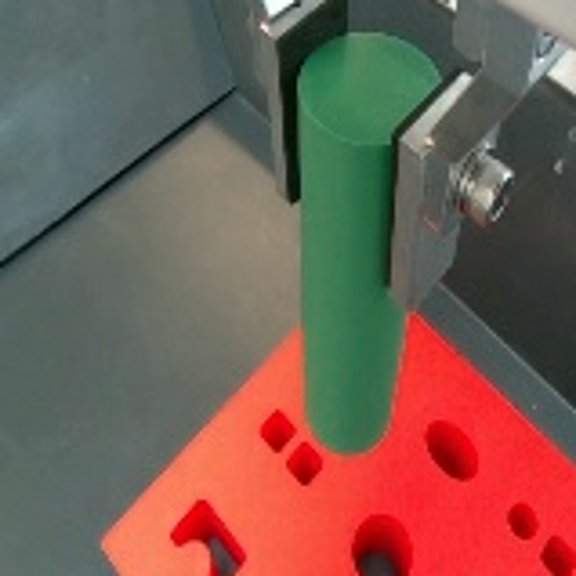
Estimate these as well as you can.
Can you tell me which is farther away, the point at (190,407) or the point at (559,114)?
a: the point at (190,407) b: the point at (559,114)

a

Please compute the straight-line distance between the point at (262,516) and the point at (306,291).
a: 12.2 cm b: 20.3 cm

b

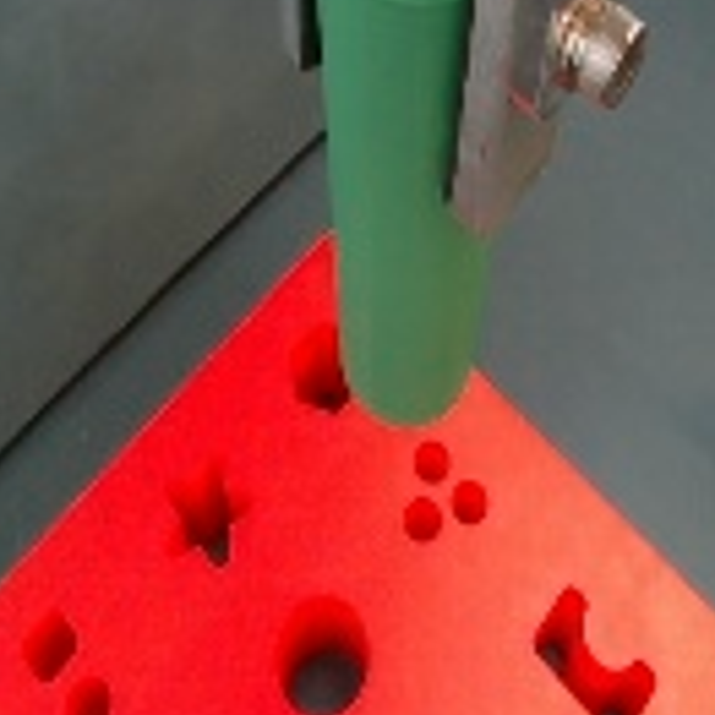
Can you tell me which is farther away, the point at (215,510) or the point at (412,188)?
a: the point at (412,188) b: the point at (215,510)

b

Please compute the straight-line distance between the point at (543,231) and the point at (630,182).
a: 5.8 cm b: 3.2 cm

a

